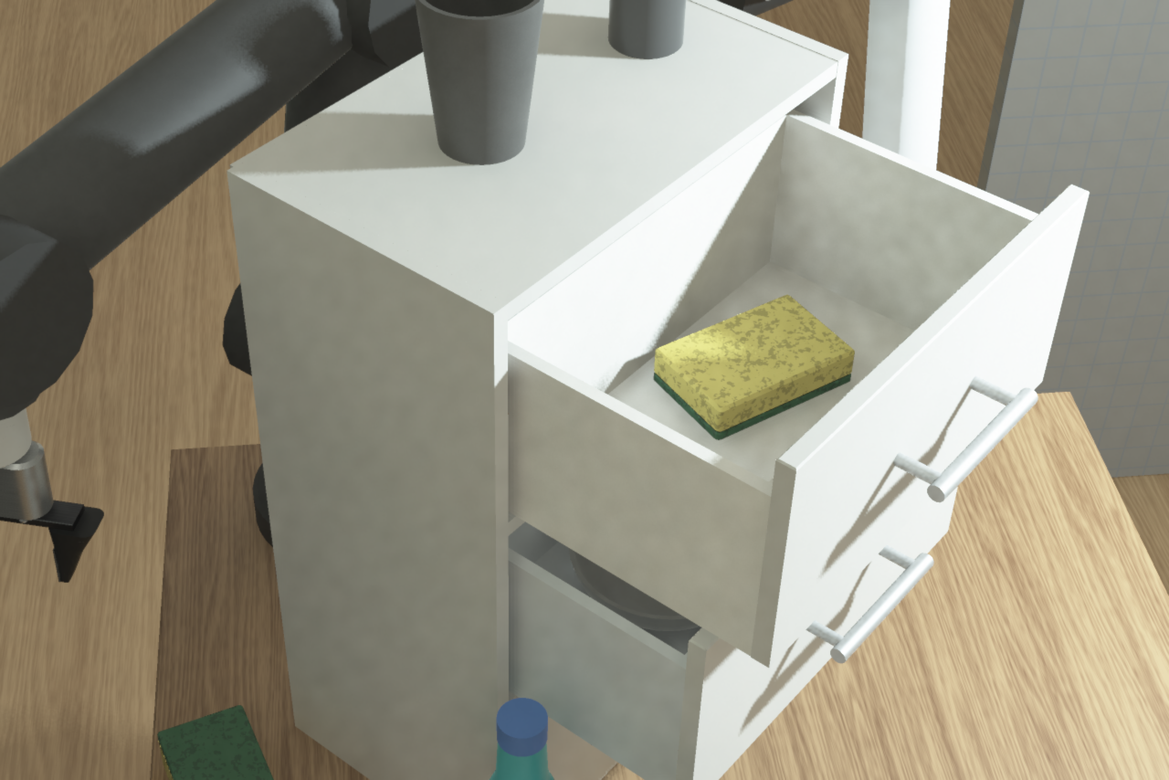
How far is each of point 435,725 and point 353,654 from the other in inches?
2.93

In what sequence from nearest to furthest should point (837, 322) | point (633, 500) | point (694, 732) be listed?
point (633, 500), point (694, 732), point (837, 322)

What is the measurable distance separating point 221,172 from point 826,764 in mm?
2353

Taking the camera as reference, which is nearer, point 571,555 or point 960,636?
point 571,555

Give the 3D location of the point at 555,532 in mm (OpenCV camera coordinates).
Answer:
(-16, 81, 1046)

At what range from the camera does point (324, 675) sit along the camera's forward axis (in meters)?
1.285

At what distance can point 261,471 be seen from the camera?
4.953ft

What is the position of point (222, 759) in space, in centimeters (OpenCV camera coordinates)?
(-25.2, 25.8, 129.1)

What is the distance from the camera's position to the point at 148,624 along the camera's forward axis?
2600 millimetres

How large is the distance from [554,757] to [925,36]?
22.09 inches

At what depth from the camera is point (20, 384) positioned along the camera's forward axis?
1.056m

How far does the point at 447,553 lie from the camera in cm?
109.6

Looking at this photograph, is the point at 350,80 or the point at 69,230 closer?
the point at 69,230

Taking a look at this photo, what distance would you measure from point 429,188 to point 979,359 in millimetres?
322

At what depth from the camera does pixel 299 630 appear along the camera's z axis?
127.4 cm

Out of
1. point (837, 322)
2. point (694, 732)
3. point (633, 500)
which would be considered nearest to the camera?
point (633, 500)

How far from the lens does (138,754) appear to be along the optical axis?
2430 millimetres

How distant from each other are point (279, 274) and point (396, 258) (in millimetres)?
107

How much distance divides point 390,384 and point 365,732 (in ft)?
1.143

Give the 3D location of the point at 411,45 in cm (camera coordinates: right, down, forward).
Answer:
(-11.7, -23.3, 125.2)

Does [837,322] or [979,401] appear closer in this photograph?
[979,401]

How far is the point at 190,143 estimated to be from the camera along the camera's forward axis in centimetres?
112.6

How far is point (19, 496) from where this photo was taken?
114.3 centimetres
